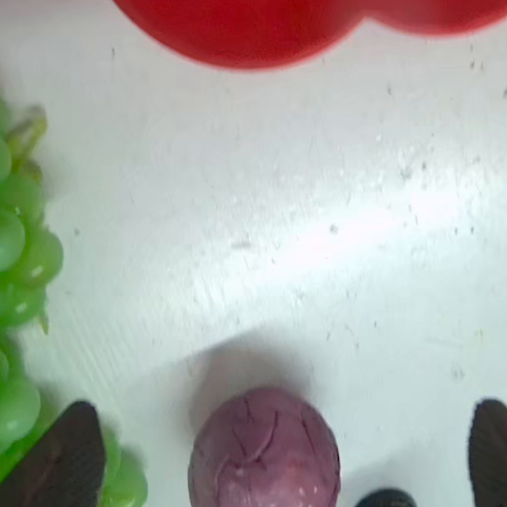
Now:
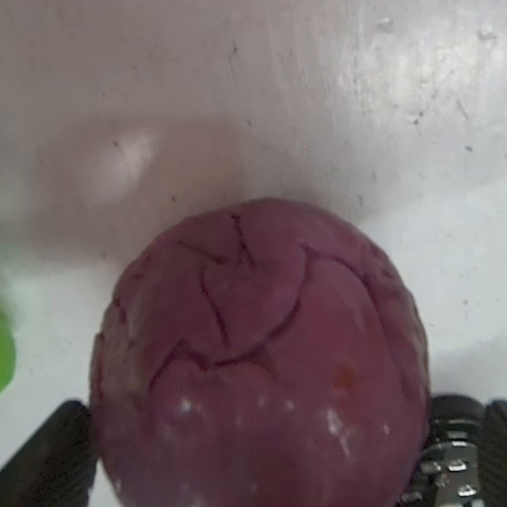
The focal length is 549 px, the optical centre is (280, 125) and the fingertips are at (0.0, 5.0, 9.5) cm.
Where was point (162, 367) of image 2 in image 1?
[221, 471]
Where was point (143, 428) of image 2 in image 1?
[214, 499]
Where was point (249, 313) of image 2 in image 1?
[253, 443]
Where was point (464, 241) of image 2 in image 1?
[368, 393]
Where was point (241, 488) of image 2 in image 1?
out of view
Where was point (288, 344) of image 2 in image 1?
[270, 455]
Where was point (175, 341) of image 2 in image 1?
[225, 459]
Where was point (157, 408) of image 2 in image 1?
[220, 490]
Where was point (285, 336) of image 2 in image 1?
[268, 452]
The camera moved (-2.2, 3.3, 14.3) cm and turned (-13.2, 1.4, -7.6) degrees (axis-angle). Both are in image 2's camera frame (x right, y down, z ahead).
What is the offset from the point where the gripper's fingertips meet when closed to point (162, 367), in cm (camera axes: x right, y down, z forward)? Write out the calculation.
Same point in image 1: (221, 471)
Lens distortion: small, but non-square pixels can throw off triangulation
Depth ≈ 8.1 cm
Right of the camera ≈ -1.7 cm
Down from the camera ≈ 3.3 cm
From the fingertips = (right, down, depth) − fingertips = (-1.7, 3.3, 8.1) − (0.0, 5.0, 9.5) = (-1.7, -1.7, -1.4) cm
If I closed now, would that point be between the fingertips? no
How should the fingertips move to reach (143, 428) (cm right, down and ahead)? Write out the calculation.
Same point in image 1: (214, 499)
Lens distortion: small, but non-square pixels can throw off triangulation
Depth ≈ 8.0 cm
Right of the camera ≈ -2.0 cm
Down from the camera ≈ 4.1 cm
From the fingertips = (right, down, depth) − fingertips = (-2.0, 4.1, 8.0) − (0.0, 5.0, 9.5) = (-2.0, -0.9, -1.5) cm
If I closed now, would that point be between the fingertips? maybe
